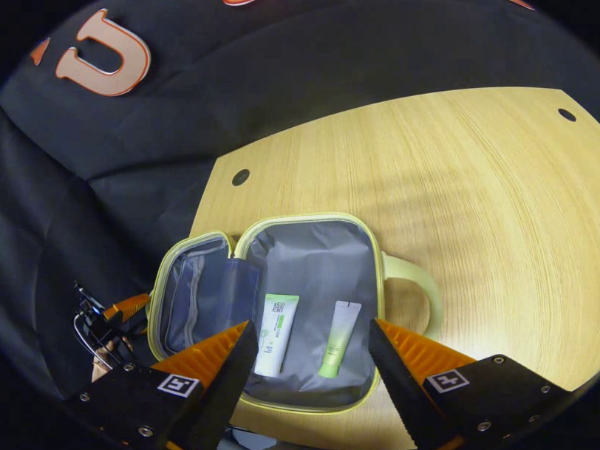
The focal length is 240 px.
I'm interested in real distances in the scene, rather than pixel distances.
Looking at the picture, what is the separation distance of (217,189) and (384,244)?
467 mm

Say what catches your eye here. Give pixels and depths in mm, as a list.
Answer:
- white tube (275, 322): 317 mm
- wooden table (496, 210): 268 mm
- green tube (338, 326): 280 mm
- suitcase (304, 308): 324 mm

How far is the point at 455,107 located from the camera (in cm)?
38.3

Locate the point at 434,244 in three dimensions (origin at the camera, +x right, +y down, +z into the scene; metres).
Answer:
(0.192, 0.032, 0.299)

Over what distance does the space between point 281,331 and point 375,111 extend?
551mm

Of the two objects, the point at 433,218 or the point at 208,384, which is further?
the point at 433,218

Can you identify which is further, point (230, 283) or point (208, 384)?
point (230, 283)

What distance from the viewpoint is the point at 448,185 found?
0.33 m

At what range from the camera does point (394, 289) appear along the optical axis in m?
0.29

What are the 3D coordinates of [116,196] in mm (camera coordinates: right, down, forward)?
(-590, -105, 585)

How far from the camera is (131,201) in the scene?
0.63 m

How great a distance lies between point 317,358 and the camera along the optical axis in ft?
0.90

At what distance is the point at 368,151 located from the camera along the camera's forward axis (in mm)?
439

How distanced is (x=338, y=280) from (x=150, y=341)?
366 millimetres

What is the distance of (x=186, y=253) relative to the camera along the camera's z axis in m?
0.45

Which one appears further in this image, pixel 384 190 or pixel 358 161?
pixel 358 161

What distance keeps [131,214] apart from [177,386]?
0.80 metres

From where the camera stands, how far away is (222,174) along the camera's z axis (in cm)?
63.6
